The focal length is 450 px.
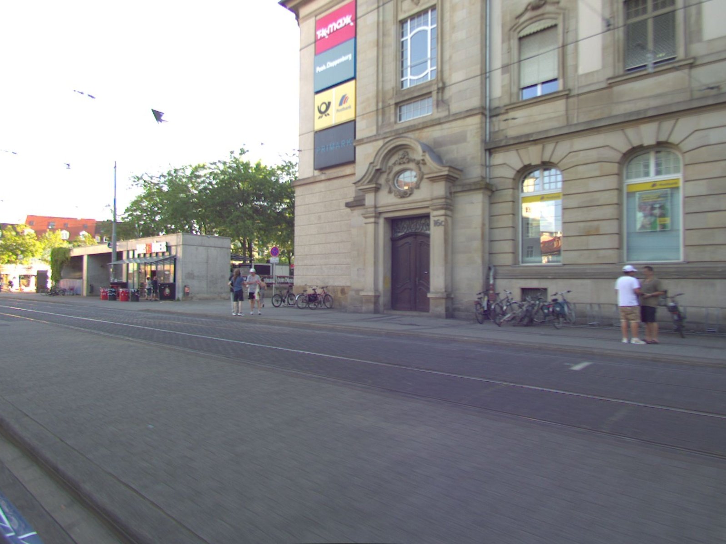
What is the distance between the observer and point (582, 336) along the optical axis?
1203cm

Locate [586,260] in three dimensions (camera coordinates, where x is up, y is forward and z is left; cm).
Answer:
(36, 1500, -729)

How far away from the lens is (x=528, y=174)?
55.2 feet

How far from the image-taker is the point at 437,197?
56.3 feet

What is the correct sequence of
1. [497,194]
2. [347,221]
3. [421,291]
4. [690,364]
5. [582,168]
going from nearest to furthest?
[690,364] → [582,168] → [497,194] → [421,291] → [347,221]

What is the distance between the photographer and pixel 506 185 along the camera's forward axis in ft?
55.0

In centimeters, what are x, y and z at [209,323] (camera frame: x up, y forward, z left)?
(-172, 1533, 525)

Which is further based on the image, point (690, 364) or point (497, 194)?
point (497, 194)

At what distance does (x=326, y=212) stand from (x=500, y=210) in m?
9.86

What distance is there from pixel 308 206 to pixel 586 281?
14.7 m

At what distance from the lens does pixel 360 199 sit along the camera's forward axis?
20450 mm

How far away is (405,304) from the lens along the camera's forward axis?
19.2 metres

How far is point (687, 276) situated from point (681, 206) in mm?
2269

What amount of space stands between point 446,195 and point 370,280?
4.77 metres

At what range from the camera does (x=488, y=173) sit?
672 inches

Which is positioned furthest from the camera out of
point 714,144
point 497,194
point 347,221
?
point 347,221

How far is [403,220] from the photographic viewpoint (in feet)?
63.5

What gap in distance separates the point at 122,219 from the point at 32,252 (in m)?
33.9

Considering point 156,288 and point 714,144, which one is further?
point 156,288

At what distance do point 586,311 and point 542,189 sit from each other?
4.50 m

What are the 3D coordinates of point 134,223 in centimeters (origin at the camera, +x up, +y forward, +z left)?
(481, 4575, 2349)

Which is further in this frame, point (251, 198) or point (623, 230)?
point (251, 198)

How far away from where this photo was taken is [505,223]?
16.7 metres
